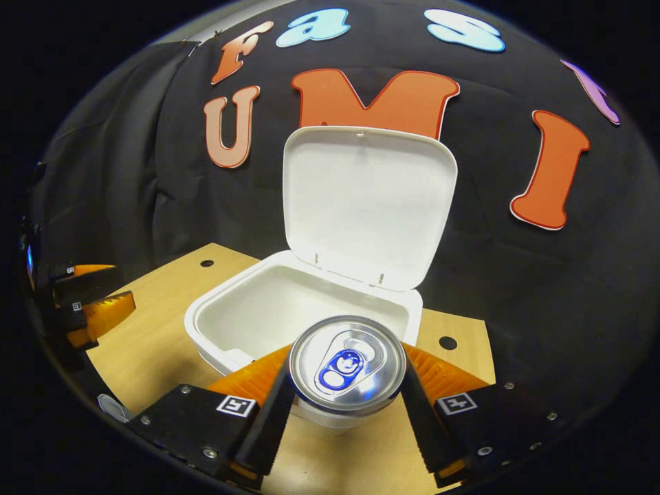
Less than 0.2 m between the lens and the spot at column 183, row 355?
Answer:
No
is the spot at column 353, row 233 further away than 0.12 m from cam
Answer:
Yes
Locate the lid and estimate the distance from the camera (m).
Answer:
column 369, row 203, 0.224 m
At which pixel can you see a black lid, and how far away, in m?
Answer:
No black lid visible
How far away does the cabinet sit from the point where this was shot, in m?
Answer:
Not in view
